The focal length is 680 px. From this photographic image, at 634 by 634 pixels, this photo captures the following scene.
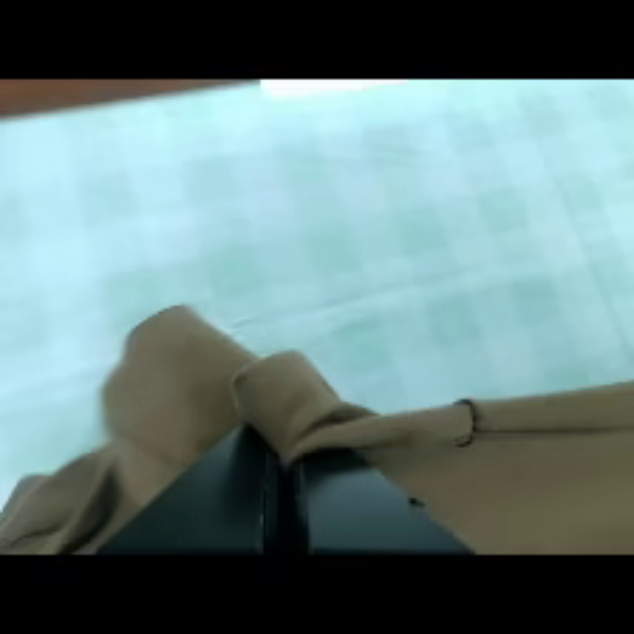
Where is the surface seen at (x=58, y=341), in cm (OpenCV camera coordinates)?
(-16.2, 0.9, 46.4)

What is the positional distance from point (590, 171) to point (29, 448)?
508mm

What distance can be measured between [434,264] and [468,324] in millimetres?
54

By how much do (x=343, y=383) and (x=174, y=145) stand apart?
8.84 inches

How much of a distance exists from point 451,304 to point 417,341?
0.143 ft

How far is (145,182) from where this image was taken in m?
0.511

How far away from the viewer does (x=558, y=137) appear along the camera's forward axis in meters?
0.602

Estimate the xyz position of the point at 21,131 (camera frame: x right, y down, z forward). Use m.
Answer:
(-0.204, -0.146, 0.505)

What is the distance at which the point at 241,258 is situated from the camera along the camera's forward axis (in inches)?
20.09

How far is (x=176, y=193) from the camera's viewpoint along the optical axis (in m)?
0.513

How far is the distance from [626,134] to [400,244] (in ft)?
0.841

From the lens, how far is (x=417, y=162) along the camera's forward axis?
0.565 meters

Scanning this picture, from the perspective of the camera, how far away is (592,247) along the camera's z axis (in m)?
0.577

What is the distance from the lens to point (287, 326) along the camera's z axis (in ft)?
1.645

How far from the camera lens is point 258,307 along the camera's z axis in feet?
1.646

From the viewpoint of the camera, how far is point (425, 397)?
0.508 metres

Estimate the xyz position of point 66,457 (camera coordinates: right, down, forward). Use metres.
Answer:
(-0.148, 0.084, 0.441)

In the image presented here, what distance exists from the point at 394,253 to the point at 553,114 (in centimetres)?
21.3
